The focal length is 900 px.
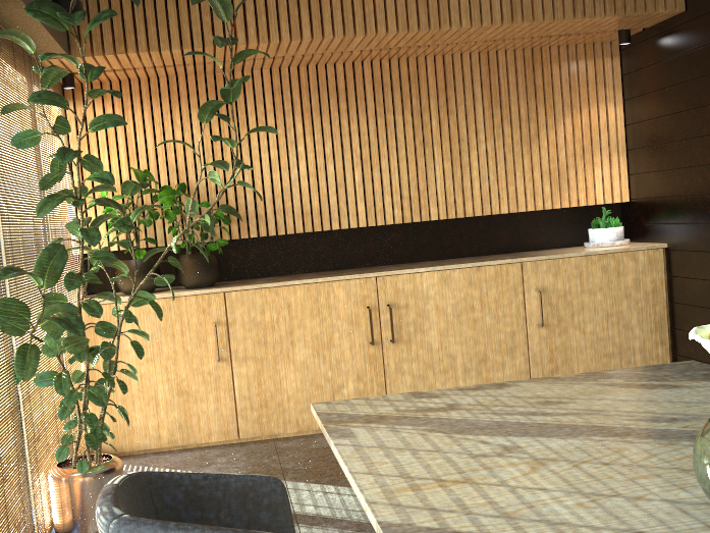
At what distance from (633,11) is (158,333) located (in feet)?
14.5

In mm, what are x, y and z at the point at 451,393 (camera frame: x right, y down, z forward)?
(426, 563, 4012)

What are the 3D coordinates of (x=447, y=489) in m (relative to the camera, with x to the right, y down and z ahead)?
(0.27, 0.65, 2.66)

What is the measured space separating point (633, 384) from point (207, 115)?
273 cm

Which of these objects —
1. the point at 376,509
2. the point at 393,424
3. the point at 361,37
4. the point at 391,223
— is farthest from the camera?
the point at 391,223

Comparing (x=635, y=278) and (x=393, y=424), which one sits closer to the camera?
(x=393, y=424)

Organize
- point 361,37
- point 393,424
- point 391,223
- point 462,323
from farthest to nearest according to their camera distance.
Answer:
point 391,223 → point 462,323 → point 361,37 → point 393,424

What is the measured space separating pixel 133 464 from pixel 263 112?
10.3ft

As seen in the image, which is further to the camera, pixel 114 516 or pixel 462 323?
pixel 462 323

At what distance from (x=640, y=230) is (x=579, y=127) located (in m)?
1.06

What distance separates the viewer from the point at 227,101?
506 centimetres

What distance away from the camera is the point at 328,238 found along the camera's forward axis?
8.10 m

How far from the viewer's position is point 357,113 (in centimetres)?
810

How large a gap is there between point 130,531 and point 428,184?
5.77m

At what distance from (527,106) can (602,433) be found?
5.45m

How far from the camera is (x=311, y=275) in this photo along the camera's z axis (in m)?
7.71

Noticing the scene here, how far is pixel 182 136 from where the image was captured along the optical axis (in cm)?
786

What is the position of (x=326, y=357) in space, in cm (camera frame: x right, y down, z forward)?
(-23, 74, 733)

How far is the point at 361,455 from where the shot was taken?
311 cm

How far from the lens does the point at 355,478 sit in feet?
9.32

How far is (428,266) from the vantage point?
7.53 meters

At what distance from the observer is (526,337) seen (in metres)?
7.58

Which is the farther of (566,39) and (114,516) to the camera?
(566,39)
